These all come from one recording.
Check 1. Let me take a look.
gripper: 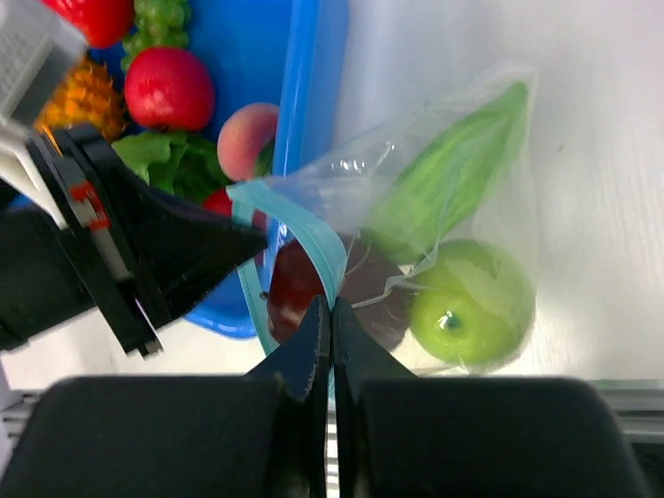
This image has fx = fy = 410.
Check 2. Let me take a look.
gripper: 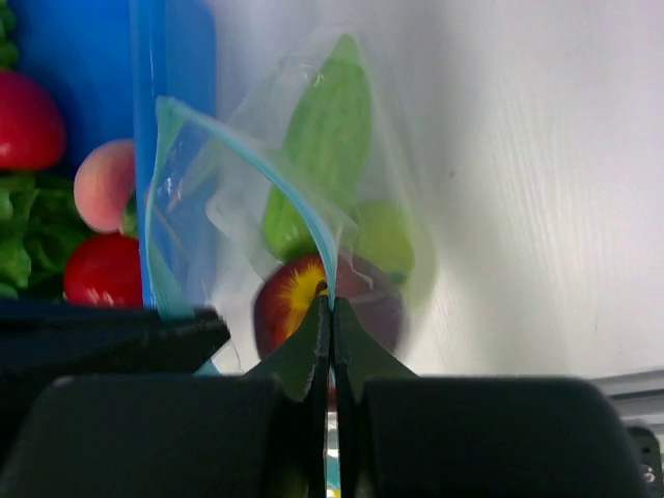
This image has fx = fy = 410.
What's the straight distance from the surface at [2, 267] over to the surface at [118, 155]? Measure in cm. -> 12.4 cm
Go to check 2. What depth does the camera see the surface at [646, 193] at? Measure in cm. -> 28.1 cm
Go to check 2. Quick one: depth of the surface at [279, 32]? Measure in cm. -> 29.6 cm
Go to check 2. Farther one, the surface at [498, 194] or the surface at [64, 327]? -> the surface at [498, 194]
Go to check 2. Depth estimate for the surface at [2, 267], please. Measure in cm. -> 29.4 cm
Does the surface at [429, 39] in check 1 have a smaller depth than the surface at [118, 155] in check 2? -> no
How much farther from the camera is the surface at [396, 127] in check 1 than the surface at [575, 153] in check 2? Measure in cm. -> 5.1 cm
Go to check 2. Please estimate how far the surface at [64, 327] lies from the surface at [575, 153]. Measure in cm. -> 31.1 cm
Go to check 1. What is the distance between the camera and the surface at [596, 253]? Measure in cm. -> 30.9 cm
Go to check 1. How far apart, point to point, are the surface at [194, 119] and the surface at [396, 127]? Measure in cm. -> 18.8 cm
